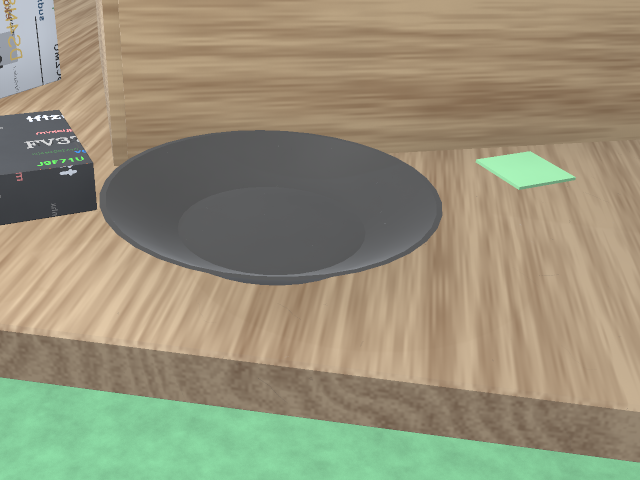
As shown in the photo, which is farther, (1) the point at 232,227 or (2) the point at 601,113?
(2) the point at 601,113

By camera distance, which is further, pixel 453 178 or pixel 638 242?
pixel 453 178

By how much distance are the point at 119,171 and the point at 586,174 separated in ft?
0.985

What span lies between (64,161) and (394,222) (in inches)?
7.04

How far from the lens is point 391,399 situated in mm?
333

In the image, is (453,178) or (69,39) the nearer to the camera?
(453,178)

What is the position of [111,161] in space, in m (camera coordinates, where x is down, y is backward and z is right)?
(-0.049, -0.500, -0.131)

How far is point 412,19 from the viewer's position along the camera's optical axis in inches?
19.56

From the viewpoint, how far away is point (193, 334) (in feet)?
1.130

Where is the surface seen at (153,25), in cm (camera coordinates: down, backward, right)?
(-12.3, -45.6, -9.5)

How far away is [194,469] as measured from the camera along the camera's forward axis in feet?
5.028

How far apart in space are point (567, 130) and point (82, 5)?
0.546 meters

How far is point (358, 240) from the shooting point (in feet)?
1.375

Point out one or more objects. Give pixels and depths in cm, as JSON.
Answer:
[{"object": "plate", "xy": [270, 206], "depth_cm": 44.8}]

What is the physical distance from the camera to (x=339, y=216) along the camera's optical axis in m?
0.442

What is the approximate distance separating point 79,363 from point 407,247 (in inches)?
6.18

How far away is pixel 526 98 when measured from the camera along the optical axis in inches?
21.52

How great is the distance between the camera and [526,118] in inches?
21.83
